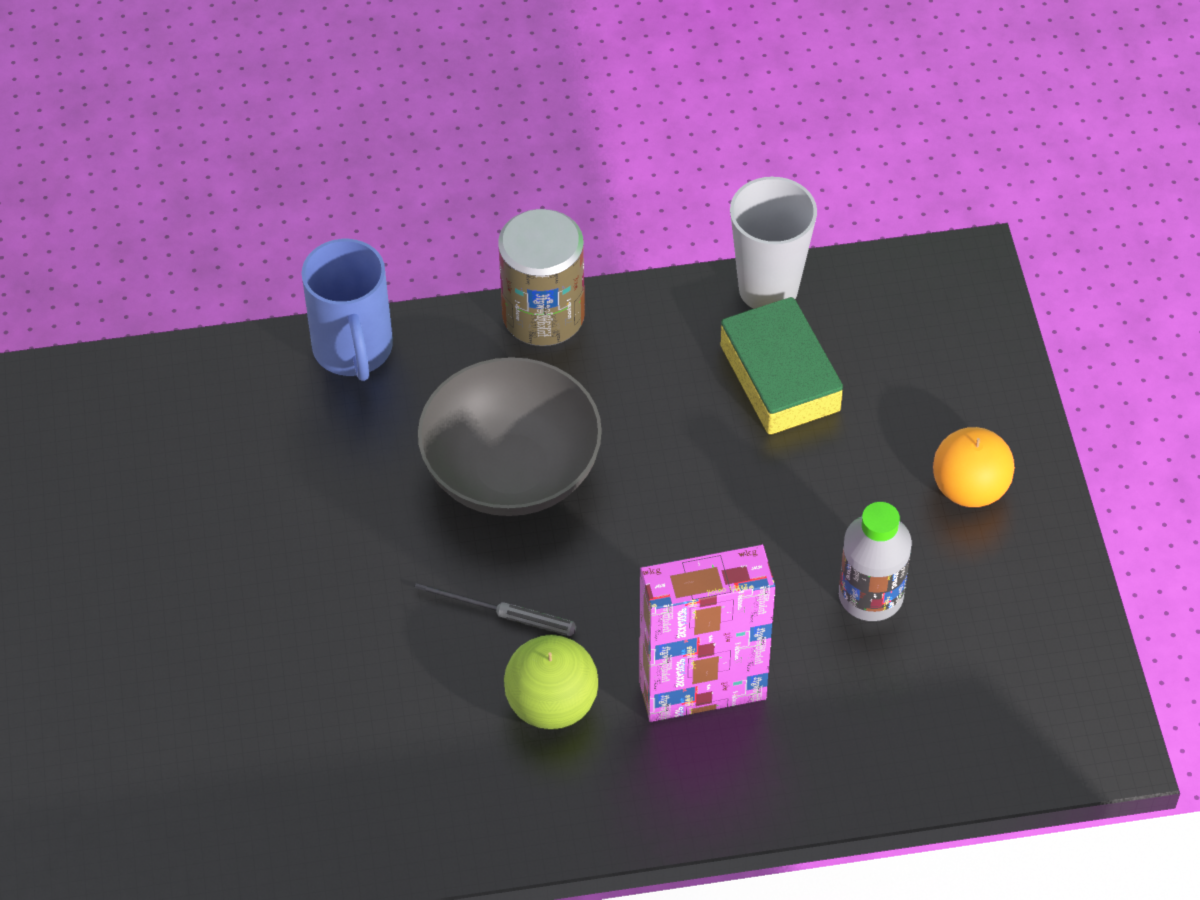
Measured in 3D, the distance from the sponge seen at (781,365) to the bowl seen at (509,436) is 0.8ft.
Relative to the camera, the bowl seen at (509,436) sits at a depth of 8.6ft.
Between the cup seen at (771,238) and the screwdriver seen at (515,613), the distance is 1.4ft.
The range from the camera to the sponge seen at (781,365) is 8.6ft.
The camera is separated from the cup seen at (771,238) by 8.8ft.
